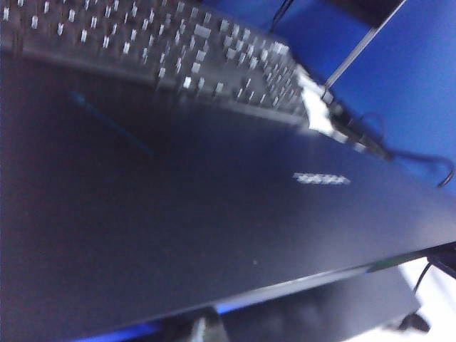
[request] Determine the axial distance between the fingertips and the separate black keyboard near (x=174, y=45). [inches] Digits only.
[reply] 12
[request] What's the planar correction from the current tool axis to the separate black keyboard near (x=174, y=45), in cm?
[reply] left: 6 / up: 3
